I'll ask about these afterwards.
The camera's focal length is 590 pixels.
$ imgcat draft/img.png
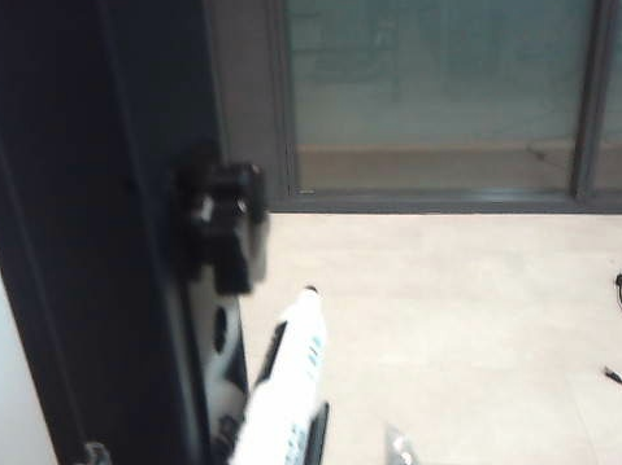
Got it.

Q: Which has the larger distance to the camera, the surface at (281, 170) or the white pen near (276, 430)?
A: surface at (281, 170)
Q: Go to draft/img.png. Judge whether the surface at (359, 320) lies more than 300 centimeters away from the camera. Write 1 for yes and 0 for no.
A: 0
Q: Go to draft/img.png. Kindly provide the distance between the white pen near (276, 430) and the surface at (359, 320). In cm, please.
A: 155
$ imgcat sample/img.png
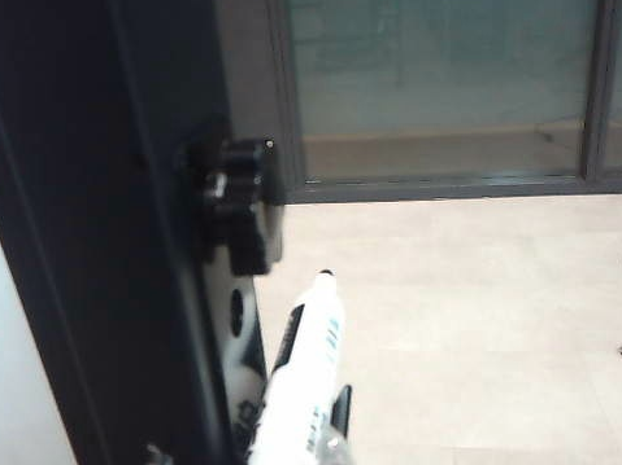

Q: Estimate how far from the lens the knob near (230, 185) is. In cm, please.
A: 8
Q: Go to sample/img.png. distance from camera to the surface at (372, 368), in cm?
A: 141
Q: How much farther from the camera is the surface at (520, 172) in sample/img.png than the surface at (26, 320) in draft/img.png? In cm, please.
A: 203
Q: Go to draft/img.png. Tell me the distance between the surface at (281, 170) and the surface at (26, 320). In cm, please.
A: 206
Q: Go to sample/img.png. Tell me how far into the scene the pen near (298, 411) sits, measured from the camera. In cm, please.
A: 10
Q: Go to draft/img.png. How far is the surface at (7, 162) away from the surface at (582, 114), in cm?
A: 217
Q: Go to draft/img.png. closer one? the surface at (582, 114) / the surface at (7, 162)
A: surface at (7, 162)
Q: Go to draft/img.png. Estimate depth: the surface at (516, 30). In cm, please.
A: 190
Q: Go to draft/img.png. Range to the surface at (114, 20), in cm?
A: 7
